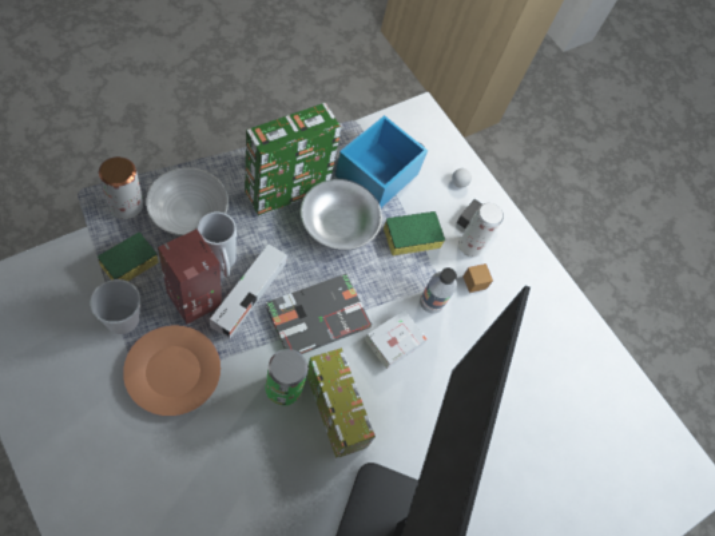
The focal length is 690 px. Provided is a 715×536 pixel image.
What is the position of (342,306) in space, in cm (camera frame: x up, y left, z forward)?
(-7.4, 2.8, 132.4)

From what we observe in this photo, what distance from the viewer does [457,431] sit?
3.030 feet

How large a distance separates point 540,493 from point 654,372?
49.17 inches

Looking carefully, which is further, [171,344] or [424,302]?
[424,302]

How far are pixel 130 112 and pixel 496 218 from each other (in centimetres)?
160.1

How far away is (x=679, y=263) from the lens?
99.10 inches

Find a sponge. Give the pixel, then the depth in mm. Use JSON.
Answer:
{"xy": [128, 258], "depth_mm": 1276}

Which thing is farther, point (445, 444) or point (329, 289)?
point (329, 289)

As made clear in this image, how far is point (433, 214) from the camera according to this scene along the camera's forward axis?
143.0 cm

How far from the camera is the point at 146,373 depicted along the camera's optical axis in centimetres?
121.7

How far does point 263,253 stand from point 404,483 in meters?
0.497

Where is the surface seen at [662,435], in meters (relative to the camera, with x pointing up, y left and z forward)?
(-0.321, -0.585, 1.326)

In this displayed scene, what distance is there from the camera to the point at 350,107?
2607mm

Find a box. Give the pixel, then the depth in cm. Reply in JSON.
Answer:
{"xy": [289, 157], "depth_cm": 127.4}

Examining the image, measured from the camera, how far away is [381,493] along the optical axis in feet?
3.874

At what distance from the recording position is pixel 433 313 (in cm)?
136.6

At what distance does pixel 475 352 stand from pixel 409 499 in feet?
1.083

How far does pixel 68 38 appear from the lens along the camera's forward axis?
2.547 m

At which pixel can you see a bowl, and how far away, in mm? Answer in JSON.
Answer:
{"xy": [185, 199], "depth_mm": 1391}
